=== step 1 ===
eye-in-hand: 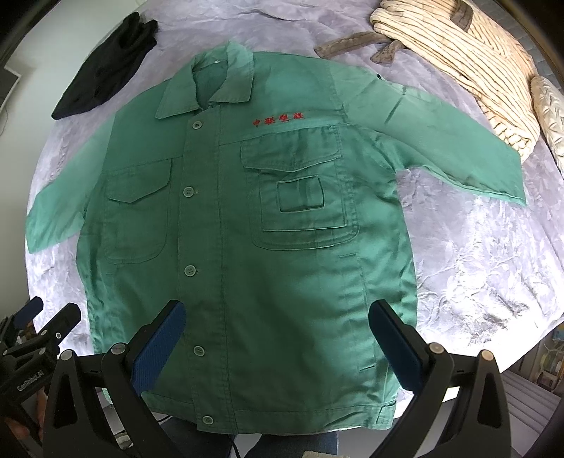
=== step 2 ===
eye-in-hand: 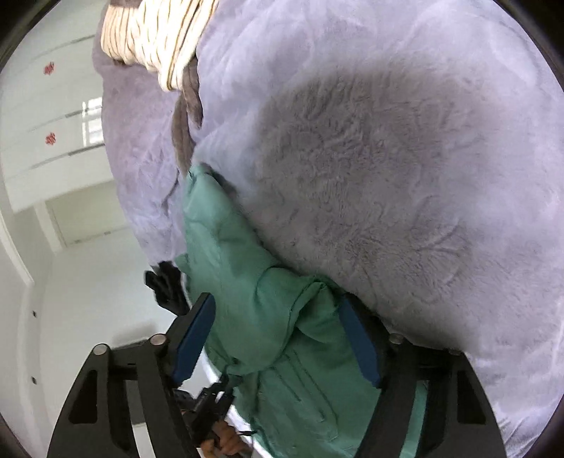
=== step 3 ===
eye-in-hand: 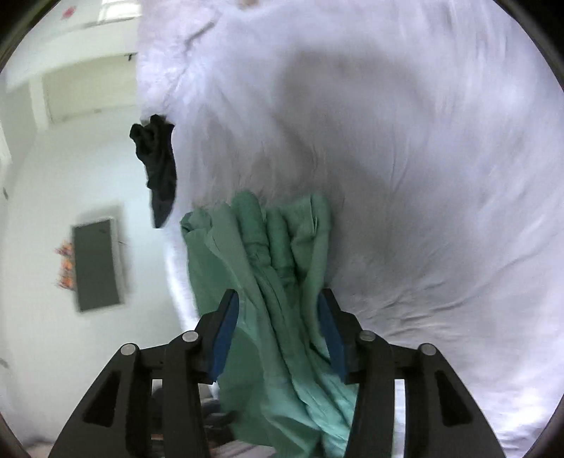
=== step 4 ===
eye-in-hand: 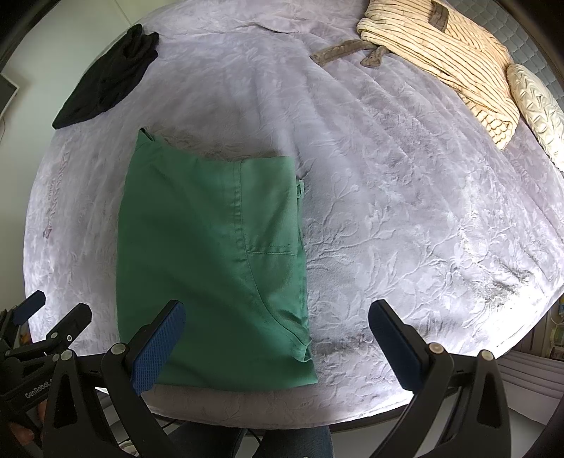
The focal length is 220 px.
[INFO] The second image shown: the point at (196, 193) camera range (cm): 19.7
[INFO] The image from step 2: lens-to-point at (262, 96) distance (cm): 12.1
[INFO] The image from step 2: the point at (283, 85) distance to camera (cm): 10.3
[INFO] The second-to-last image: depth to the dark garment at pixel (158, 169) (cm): 50.3
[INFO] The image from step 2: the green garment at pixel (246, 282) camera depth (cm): 13.9
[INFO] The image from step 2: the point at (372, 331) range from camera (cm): 7.4
